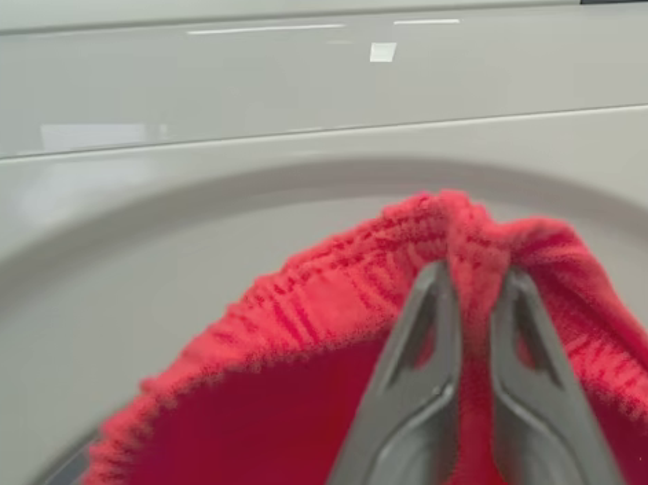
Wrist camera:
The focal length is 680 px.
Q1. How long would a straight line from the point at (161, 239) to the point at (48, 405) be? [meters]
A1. 0.055

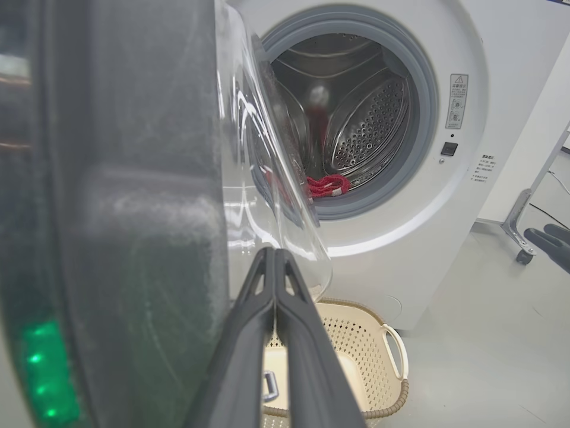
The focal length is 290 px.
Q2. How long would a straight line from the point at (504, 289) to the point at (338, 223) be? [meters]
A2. 0.690

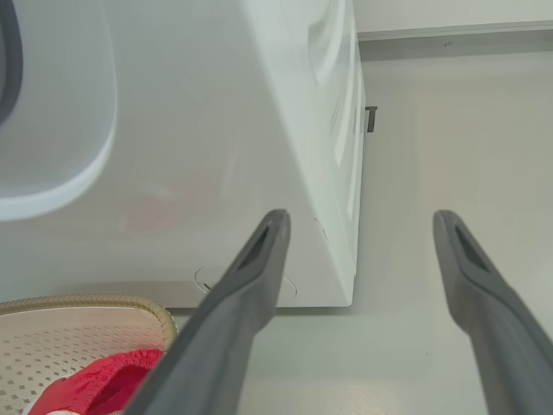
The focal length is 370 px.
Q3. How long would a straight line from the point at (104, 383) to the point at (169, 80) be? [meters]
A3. 0.288

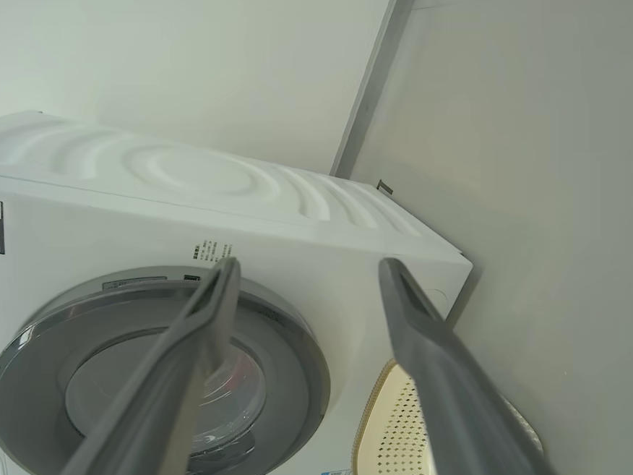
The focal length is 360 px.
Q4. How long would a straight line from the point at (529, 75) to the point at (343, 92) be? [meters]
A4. 0.459

